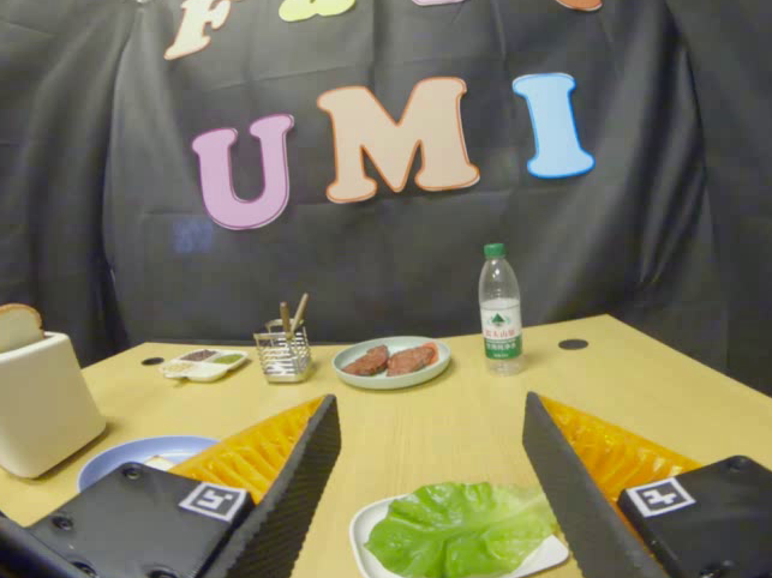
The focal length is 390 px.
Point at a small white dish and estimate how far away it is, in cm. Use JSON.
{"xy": [376, 381], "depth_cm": 56.6}
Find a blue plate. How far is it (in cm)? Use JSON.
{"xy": [178, 447], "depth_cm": 33.2}
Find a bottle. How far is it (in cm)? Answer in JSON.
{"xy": [498, 280], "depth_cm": 60.2}
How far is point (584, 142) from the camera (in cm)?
91.4
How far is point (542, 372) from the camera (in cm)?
57.3
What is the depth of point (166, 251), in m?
0.922
